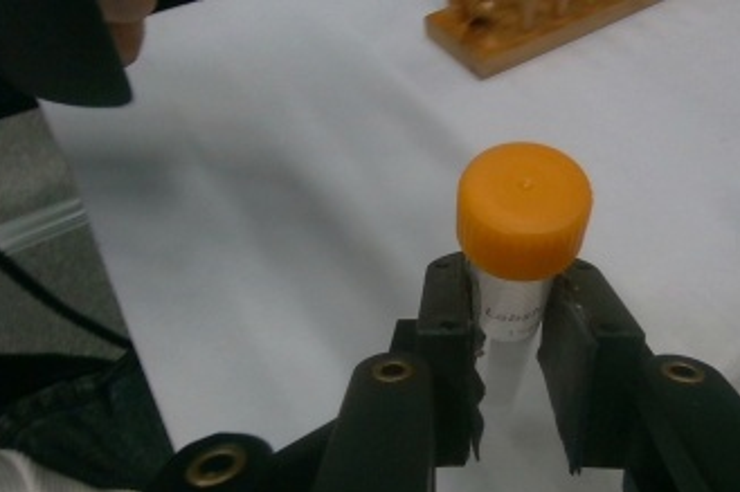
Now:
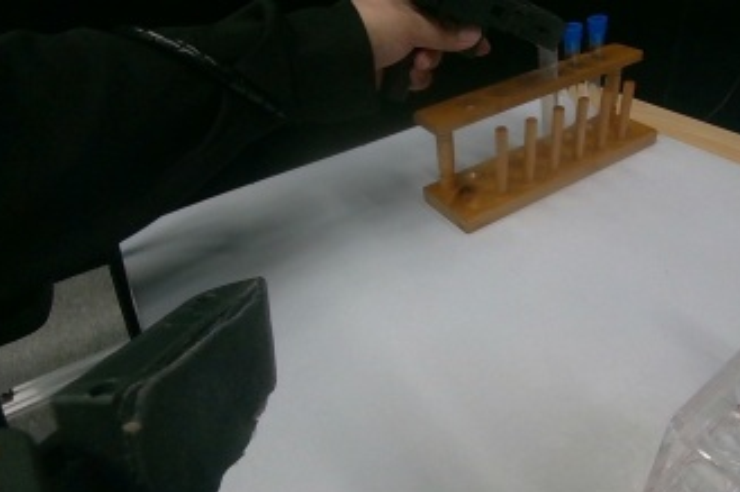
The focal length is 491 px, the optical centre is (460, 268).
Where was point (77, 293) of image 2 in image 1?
[13, 138]
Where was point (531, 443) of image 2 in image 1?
hidden
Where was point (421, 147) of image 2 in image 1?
out of view
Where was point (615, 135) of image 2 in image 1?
out of view
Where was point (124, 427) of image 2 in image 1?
on the gripper
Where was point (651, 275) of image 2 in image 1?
[705, 144]
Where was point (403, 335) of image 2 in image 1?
[405, 204]
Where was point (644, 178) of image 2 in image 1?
[698, 23]
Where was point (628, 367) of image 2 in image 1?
[678, 255]
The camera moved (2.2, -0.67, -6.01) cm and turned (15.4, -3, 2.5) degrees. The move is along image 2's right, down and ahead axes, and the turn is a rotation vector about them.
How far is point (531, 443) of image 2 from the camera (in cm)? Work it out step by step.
Match in image 1: hidden, so can't triangulate
Depth by eye ≈ 25.8 cm
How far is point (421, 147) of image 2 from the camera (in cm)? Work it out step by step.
Match in image 1: out of view, so can't triangulate
Depth by eye ≈ 53.1 cm
